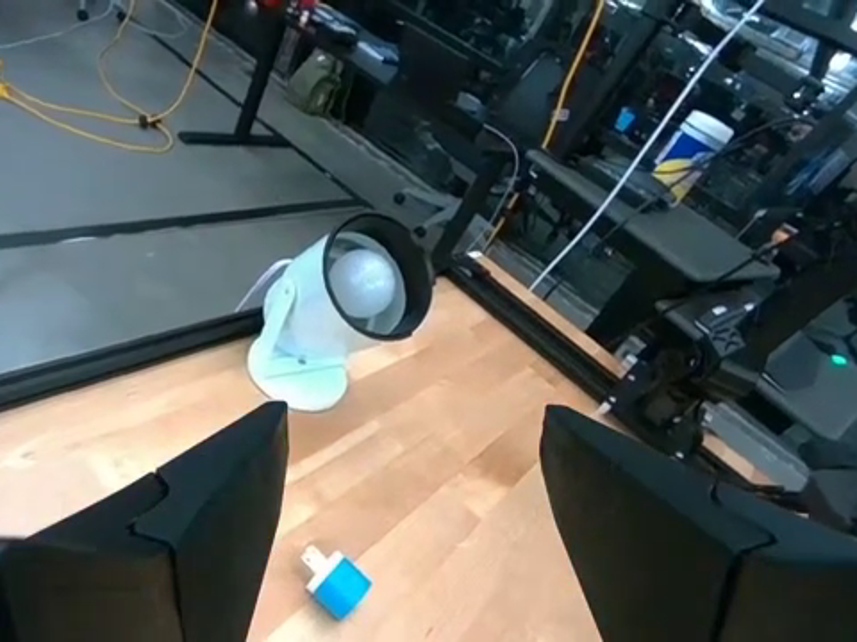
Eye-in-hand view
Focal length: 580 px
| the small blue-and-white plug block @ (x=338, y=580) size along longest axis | 0.05 m |
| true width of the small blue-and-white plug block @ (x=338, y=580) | 0.04 m |
